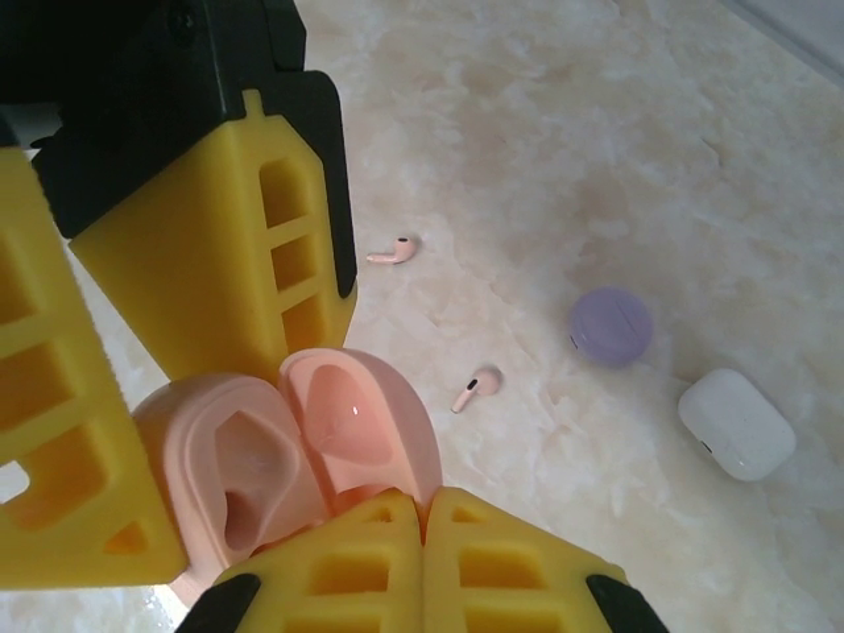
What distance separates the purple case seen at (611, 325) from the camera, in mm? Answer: 307 millimeters
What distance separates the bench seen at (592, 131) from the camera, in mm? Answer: 380 millimeters
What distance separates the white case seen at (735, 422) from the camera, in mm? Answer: 285 millimeters
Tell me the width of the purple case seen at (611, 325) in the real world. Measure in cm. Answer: 4.8 centimeters
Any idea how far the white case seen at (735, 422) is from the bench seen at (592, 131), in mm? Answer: 223 millimeters
